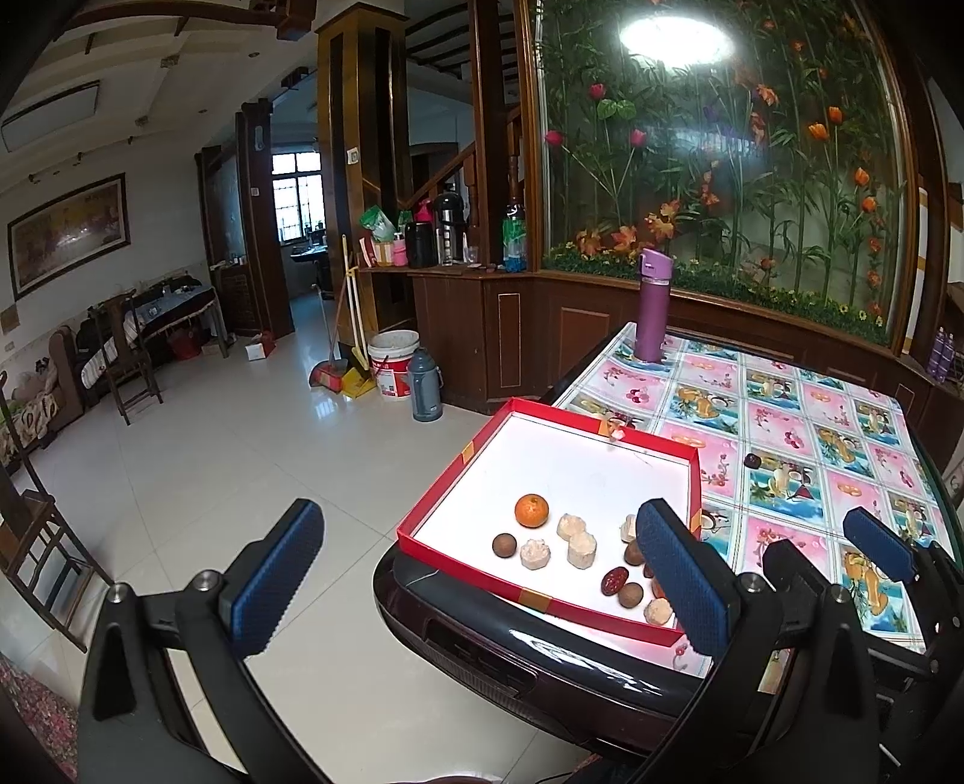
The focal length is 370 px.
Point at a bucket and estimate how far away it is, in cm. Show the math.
Pixel: (390, 350)
Opposite edges: (384, 395), (396, 330)
Apparent size = √((396 - 384)² + (395 - 330)²) = 66 px
Actual size ≈ 37.9 cm
Depth = focal length × actual size / apparent size = 370 × 37.9 / 66 = 212.5 cm
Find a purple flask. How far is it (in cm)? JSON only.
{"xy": [654, 265], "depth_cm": 60.2}
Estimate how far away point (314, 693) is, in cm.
70.0
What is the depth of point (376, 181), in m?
1.844
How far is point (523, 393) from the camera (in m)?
1.914
